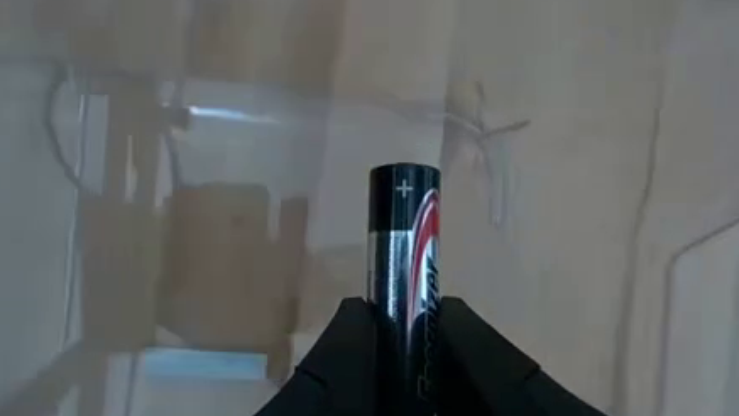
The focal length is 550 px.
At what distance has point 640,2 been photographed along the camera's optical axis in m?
0.226

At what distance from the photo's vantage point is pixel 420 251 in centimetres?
9.5

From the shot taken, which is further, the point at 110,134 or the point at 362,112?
the point at 362,112

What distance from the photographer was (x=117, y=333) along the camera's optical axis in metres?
0.171

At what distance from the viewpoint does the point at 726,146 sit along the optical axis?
0.775 feet

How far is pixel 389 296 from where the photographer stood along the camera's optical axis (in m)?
0.093

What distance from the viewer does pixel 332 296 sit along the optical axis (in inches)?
7.47

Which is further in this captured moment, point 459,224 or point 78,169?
point 459,224

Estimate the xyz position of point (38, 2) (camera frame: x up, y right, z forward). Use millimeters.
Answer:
(64, -103, 167)

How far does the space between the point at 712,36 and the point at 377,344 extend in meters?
0.220

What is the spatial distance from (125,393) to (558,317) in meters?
0.158

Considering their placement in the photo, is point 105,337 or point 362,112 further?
point 362,112

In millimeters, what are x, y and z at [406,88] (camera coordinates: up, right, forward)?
(42, 13, 199)

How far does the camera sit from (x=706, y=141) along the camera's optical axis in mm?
234

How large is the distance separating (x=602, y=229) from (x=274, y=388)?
13.9cm

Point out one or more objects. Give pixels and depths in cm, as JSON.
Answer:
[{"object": "battery", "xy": [405, 284], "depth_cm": 9.3}]

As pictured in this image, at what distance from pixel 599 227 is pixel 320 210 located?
0.111m

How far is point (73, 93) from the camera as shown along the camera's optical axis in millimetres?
169
